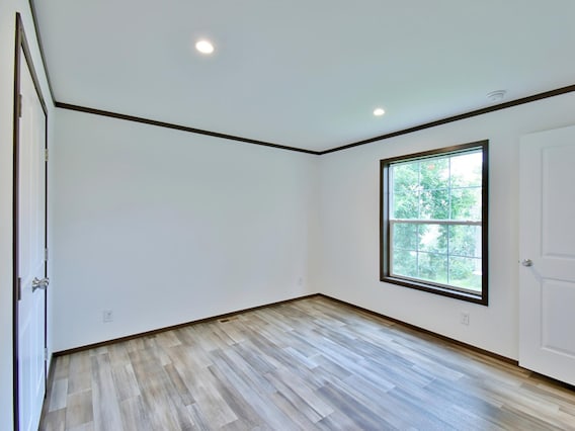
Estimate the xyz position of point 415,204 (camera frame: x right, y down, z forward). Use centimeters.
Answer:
(158, -13, 350)

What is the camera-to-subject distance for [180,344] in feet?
9.89

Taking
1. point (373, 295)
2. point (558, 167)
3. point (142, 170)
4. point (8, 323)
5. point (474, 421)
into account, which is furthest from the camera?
point (373, 295)

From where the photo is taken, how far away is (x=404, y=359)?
2.70 meters

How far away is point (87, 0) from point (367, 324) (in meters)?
3.81

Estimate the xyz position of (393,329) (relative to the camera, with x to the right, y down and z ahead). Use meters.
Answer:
(1.26, 1.36, 3.40)

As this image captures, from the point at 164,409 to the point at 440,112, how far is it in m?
3.56

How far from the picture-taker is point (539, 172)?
2388 millimetres

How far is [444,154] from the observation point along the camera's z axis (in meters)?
3.12

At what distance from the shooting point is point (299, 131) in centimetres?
360

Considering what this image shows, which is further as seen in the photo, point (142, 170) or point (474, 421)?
point (142, 170)

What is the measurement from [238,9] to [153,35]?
0.59 metres

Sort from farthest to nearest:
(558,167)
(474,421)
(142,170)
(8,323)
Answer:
(142,170), (558,167), (474,421), (8,323)

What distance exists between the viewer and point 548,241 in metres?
2.35

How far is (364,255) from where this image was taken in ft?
13.2

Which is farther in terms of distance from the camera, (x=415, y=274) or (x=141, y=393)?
(x=415, y=274)

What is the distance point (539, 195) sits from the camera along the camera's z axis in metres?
2.39

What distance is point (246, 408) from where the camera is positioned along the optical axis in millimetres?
2060

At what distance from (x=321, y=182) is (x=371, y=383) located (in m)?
3.13

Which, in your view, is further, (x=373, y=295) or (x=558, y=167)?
(x=373, y=295)

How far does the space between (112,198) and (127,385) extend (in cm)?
178

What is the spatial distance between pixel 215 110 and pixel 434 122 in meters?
2.39

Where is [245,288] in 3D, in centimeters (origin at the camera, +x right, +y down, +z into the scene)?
(-58, 102, 399)
